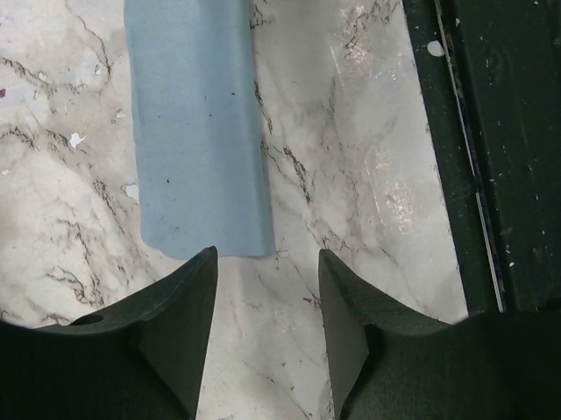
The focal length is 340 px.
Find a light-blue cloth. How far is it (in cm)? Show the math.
Position in the image: (195, 117)
Edge pixels: (134, 132), (257, 123)
Apparent size = √((257 - 134)² + (132 - 123)²) = 123 px
Physical size ≈ 6.4 cm
Distance = focal length · physical size / apparent size = 340 · 6.4 / 123 = 17.7 cm
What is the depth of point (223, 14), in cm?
16.6
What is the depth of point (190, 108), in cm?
17.3
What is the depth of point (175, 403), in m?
0.090
